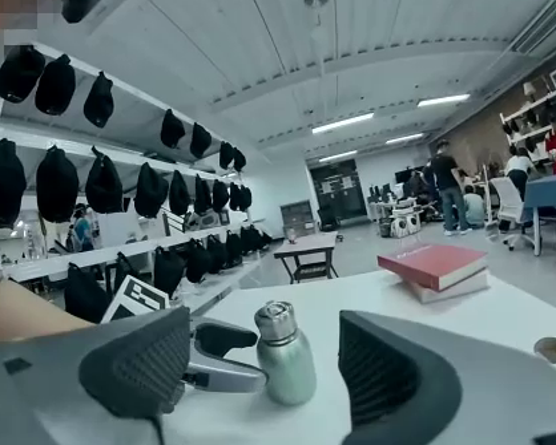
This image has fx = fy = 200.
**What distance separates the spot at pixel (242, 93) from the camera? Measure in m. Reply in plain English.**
2.46 metres from the camera.

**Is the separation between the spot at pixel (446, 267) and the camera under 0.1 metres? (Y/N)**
N.

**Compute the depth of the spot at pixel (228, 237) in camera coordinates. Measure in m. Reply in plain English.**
1.47 metres or so.

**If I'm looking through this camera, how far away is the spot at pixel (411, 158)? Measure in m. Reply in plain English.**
It's 4.58 metres away.

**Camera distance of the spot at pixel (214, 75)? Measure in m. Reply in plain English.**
It's 2.03 metres away.

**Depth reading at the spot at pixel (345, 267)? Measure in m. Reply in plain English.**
The depth is 3.03 metres.

